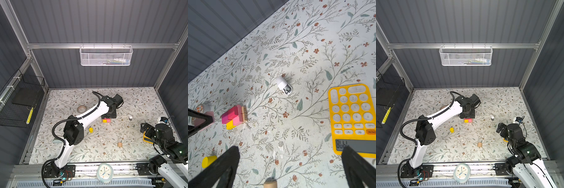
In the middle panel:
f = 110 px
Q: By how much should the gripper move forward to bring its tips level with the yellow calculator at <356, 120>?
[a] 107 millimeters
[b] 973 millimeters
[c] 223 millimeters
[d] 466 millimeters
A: a
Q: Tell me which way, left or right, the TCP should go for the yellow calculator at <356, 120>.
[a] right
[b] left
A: a
